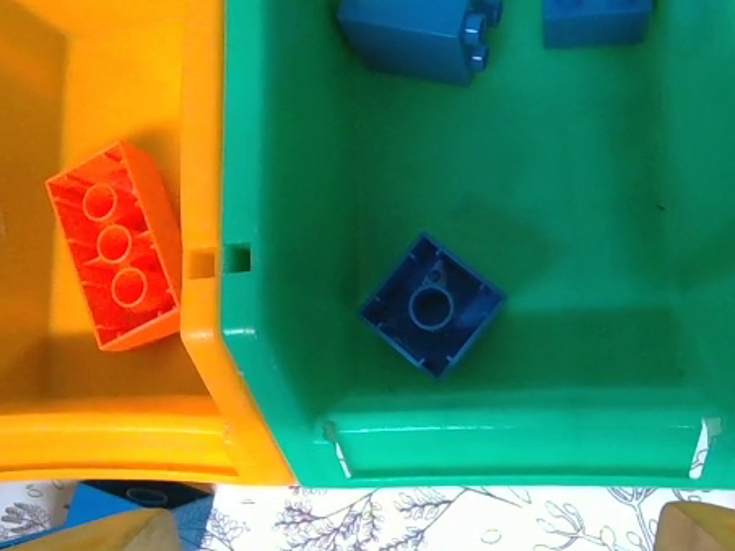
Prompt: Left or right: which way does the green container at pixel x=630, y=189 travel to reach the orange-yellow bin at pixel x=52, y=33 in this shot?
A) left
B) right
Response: A

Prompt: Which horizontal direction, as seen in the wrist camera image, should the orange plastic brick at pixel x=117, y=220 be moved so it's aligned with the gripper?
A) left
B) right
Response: B

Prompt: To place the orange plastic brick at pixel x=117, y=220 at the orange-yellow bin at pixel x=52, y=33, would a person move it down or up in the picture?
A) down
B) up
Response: B

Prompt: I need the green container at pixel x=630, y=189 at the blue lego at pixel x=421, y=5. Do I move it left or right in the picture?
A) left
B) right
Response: A

